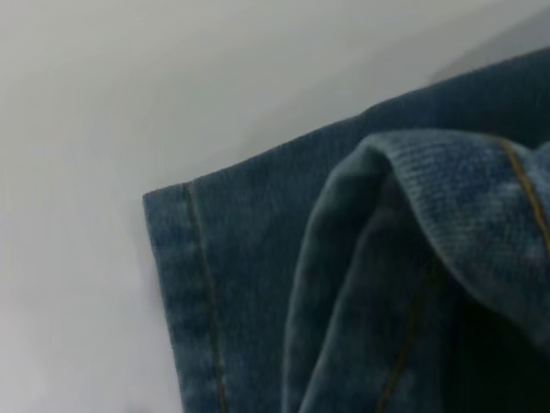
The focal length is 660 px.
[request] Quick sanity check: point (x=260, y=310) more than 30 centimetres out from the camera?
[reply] nope
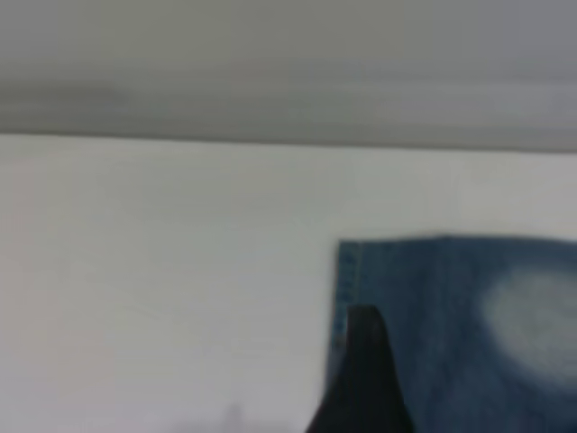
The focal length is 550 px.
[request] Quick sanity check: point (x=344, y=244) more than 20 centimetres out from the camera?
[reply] yep
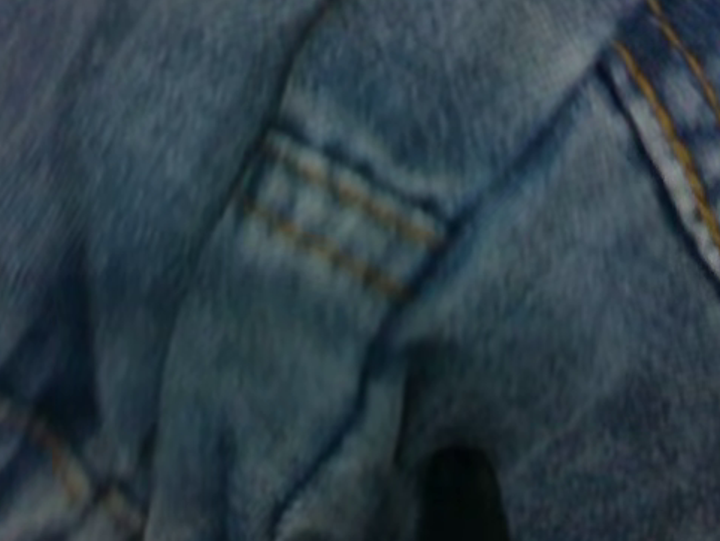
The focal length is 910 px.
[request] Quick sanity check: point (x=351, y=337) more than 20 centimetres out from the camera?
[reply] nope
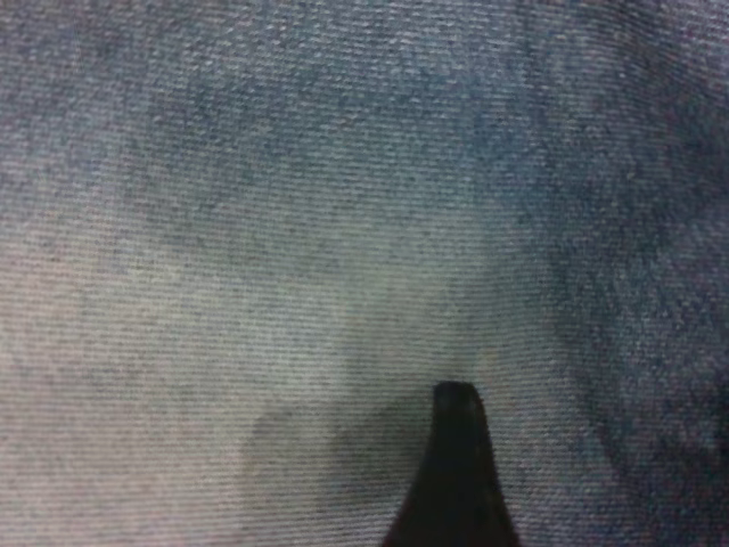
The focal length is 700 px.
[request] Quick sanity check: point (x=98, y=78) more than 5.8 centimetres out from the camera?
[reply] yep
